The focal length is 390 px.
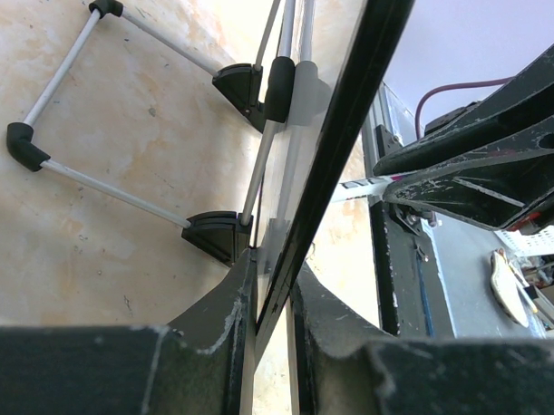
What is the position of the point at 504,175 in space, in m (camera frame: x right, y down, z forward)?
(0.123, -0.017, 0.213)

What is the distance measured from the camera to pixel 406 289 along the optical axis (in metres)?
0.427

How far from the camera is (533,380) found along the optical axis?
32 mm

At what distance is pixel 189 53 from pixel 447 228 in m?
0.502

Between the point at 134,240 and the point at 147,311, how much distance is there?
3.9 cm

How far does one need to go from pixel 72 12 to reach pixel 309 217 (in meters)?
0.264

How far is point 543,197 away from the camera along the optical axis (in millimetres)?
205

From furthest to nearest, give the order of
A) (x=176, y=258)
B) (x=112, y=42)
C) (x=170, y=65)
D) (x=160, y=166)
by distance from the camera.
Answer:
1. (x=170, y=65)
2. (x=112, y=42)
3. (x=160, y=166)
4. (x=176, y=258)

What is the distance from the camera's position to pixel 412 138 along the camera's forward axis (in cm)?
76.2

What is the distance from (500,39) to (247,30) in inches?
20.99

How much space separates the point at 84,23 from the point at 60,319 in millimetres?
201

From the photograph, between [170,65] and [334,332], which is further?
[170,65]

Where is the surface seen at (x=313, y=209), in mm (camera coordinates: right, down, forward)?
(7, 0, 80)

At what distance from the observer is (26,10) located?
0.757 ft

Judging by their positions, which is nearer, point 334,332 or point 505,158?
point 334,332

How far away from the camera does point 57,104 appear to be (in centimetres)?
21.7

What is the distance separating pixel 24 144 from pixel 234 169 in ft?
0.497

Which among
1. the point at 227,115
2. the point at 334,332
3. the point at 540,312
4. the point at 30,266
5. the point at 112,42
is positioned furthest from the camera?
the point at 540,312

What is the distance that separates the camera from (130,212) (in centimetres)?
22.0

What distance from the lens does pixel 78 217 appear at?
0.641ft

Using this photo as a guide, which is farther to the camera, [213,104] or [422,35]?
[422,35]

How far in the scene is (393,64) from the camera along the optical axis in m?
0.778

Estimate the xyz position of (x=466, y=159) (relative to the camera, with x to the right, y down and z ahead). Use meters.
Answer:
(0.095, -0.024, 0.197)
